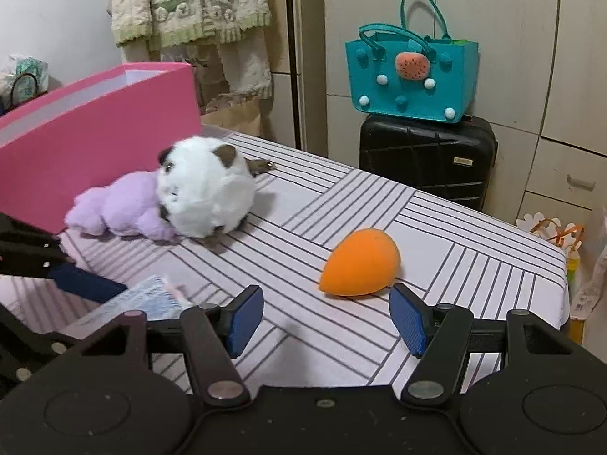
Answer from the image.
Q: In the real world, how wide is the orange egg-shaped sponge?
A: Around 47 millimetres across.
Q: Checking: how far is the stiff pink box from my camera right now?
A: About 256 millimetres from the camera.
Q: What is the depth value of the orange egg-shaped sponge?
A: Depth: 198 millimetres.
